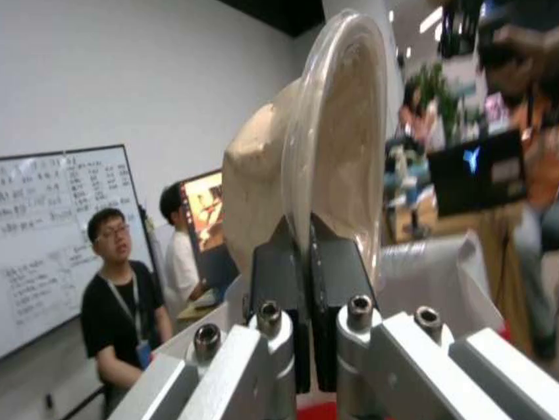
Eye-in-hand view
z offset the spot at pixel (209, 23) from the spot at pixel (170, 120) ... 0.88 metres
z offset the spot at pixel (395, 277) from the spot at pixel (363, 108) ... 0.21 metres
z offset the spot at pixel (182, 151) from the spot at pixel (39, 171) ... 1.28 metres
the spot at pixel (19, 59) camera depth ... 2.17 metres
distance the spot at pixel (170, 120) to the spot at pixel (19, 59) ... 1.31 metres
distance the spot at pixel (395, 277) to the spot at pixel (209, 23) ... 4.35 metres
